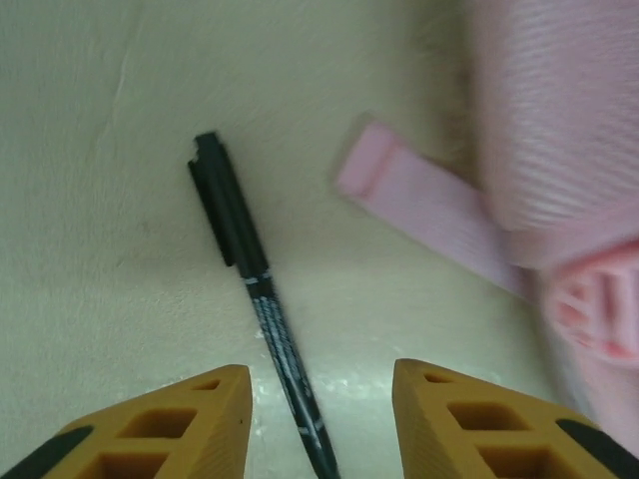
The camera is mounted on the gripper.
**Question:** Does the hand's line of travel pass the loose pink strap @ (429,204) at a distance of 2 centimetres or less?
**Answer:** No

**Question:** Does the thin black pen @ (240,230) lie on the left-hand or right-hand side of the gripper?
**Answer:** Left!

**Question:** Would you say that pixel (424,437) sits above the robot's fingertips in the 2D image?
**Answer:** No.

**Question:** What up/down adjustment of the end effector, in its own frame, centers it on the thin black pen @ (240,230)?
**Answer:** Up 0.021 metres.

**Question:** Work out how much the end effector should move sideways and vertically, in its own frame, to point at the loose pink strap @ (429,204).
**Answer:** Right 0.037 metres; up 0.022 metres.

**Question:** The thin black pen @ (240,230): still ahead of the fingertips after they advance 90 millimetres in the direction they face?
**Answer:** No

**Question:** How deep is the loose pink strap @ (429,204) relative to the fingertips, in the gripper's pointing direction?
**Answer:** 0.062 metres.

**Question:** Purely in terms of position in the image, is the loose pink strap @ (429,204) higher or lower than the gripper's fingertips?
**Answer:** Higher.

